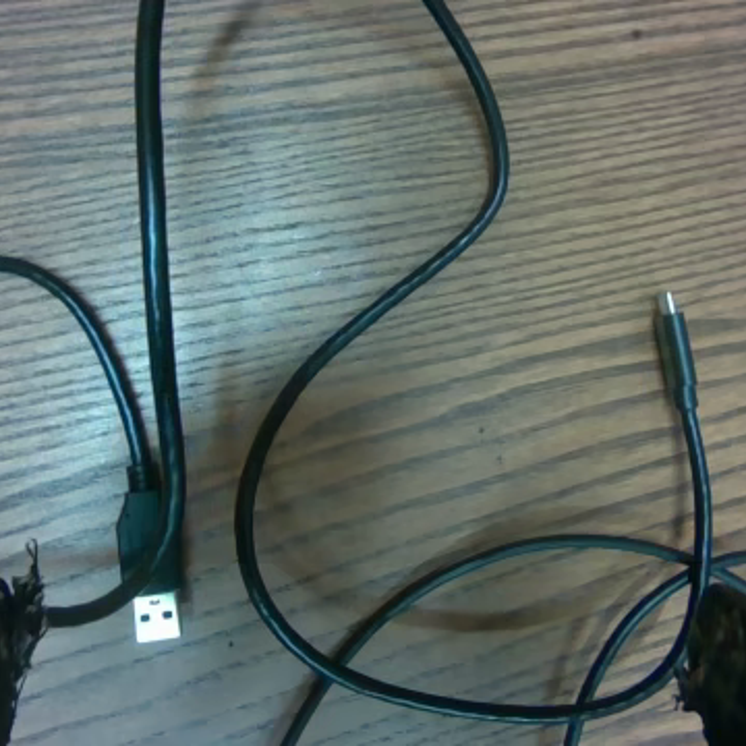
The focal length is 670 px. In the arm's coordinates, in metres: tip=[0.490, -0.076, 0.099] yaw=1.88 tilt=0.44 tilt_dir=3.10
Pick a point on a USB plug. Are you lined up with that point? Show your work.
USB plug: pixel (152, 601)
Where the gripper would land: (311, 485)
Offset right in the image ~ -0.044 m
Offset up in the image ~ -0.029 m
Image right, in the arm's axes = (cos(yaw), sin(yaw)) = (cos(1.88), sin(1.88)) = (-0.304, 0.953)
Image up, in the arm's axes = (-sin(yaw), cos(yaw)) = (-0.953, -0.304)
Move = offset right * image right + offset up * image up = -0.044 * (-0.304, 0.953) + (-0.029) * (-0.953, -0.304) = (0.041, -0.033) m
New position = tip + move = (0.490, -0.076) + (0.041, -0.033) = (0.531, -0.109) m
Length of the move = sqrt(0.041**2 + (-0.033)**2) = 0.053 m
Lined up (within 0.02 m)? 0.053 >= 0.02, so no
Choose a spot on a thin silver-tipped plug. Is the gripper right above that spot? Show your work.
Thin silver-tipped plug: pixel (672, 330)
Where the gripper would land: (311, 485)
Offset right in the image ~ 0.108 m
Offset up in the image ~ 0.046 m
Image right, in the arm's axes = (cos(yaw), sin(yaw)) = (cos(1.88), sin(1.88)) = (-0.304, 0.953)
Image up, in the arm's axes = (-sin(yaw), cos(yaw)) = (-0.953, -0.304)
Move = offset right * image right + offset up * image up = 0.108 * (-0.304, 0.953) + 0.046 * (-0.953, -0.304) = (-0.077, 0.089) m
New position = tip + move = (0.490, -0.076) + (-0.077, 0.089) = (0.413, 0.013) m
Length of the move = sqrt((-0.077)**2 + 0.089**2) = 0.118 m
Lined up (within 0.02 m)? 0.118 >= 0.02, so no
